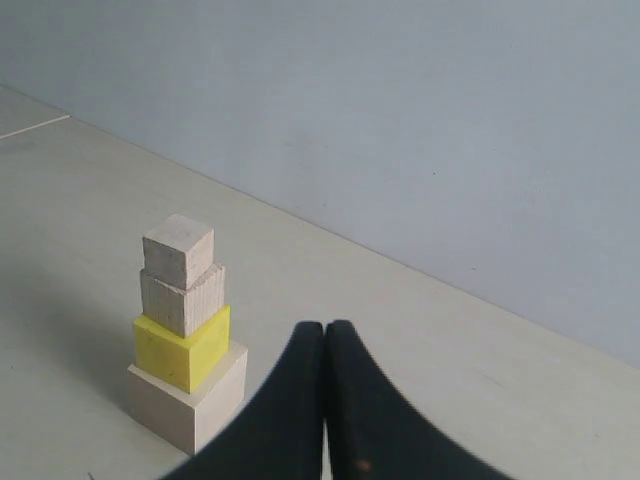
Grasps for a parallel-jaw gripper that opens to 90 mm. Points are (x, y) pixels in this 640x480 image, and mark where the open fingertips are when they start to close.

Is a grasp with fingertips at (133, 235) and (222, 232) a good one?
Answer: No

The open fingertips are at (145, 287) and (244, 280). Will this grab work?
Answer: No

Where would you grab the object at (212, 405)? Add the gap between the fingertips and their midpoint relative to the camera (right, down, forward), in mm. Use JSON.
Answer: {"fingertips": [[130, 263], [226, 258]], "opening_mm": 75, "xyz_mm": [-114, 32, 407]}

